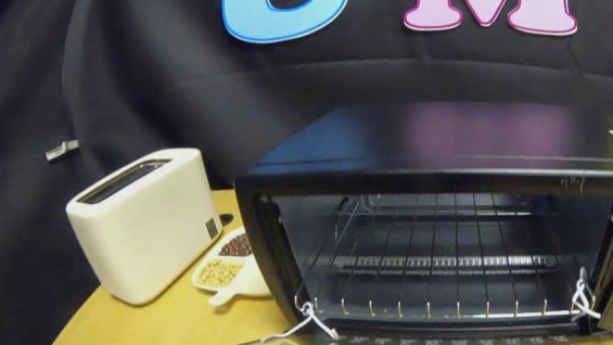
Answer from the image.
Estimate the distance from the camera to the surface at (488, 96). [cm]
=> 63.2 cm
Which sits further from the lens, the surface at (355, 137) or the surface at (346, 20)?
=> The surface at (346, 20)
Checking: how far is the cream-white toaster from my camera right now, in cm? Write "null" for anything that's not in the picture.
=> 41.9 cm
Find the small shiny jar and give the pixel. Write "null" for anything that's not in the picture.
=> null
